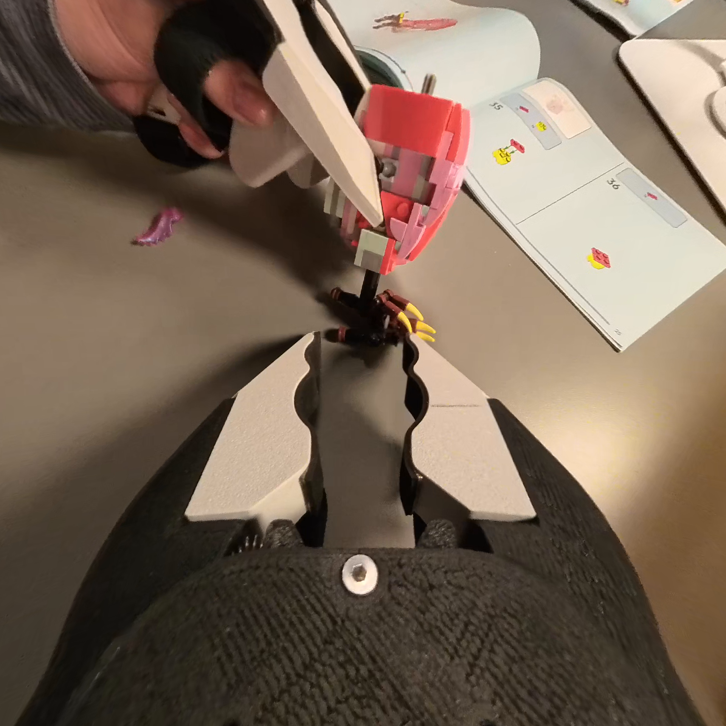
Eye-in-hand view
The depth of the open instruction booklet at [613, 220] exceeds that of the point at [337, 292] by 4.6cm.
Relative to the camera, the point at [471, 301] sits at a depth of 17.4cm.
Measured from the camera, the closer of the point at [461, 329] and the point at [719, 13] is the point at [461, 329].
